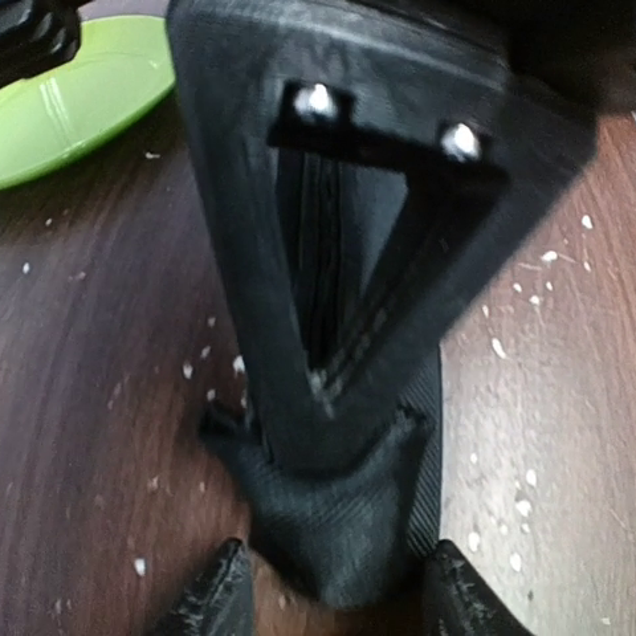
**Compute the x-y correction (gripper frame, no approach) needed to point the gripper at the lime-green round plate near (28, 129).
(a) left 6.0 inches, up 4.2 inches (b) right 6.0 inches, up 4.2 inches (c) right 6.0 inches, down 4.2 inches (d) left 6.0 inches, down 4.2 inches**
(a) left 6.0 inches, up 4.2 inches

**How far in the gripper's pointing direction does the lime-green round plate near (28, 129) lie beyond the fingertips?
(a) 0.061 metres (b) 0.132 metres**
(b) 0.132 metres

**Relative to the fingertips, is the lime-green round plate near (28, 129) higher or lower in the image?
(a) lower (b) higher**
(b) higher

